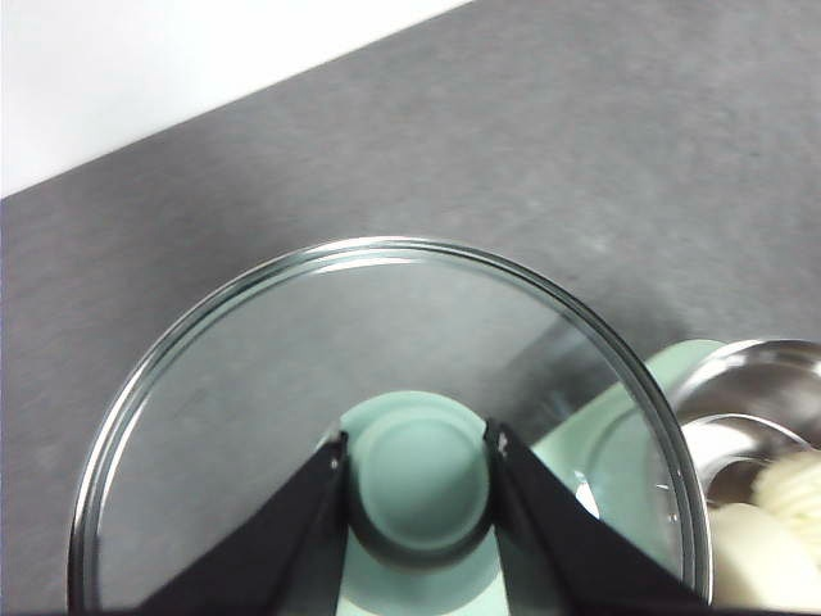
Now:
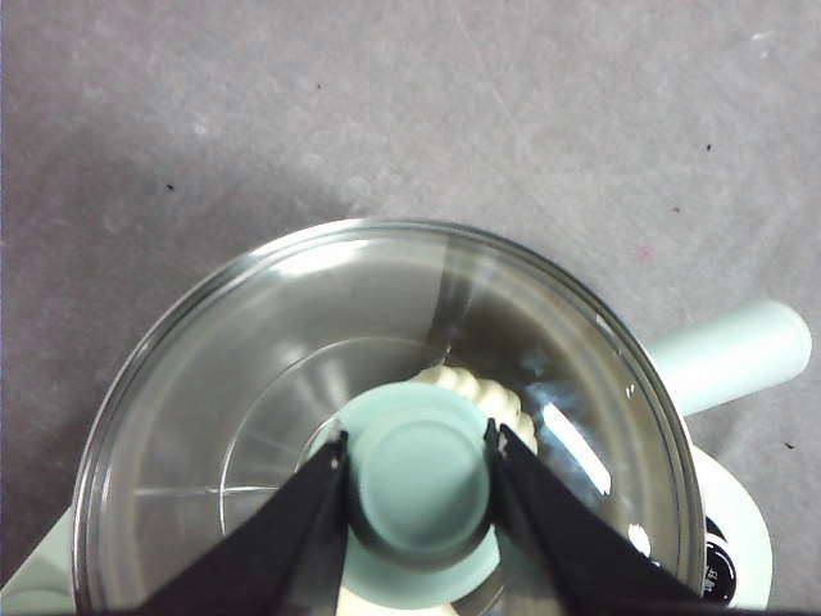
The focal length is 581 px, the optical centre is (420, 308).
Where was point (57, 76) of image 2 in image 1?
[512, 188]
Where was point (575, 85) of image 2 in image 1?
out of view
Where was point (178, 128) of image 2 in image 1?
[583, 242]
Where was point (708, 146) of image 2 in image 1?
out of view
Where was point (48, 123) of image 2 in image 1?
[501, 216]
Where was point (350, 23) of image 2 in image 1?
[711, 204]
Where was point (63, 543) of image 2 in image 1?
hidden
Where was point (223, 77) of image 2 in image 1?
[618, 217]
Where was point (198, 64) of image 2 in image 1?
[602, 204]
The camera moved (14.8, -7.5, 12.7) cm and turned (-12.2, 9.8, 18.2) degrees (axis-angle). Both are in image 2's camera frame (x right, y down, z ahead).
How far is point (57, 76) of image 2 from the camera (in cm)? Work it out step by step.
Same point in image 1: (512, 188)
Lens distortion: small
With the camera's turn undone = (512, 188) rotated by (12.2, -9.8, -18.2) degrees = (351, 45)
Disparity in x = 351 - 57 = 294 px
Pixels from centre = 351 - 420 = -69 px
Depth = (focal length * move right - pixels from centre * move ahead) / disparity = (581 * 14.8 - (-69) * 12.7) / 294 = (8598.8 - (-876.3)) / 294 = 9475.1 / 294 = 32.2 cm
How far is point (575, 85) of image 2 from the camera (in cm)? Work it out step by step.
Same point in image 1: out of view, so can't triangulate
Depth by eye: about 37.1 cm
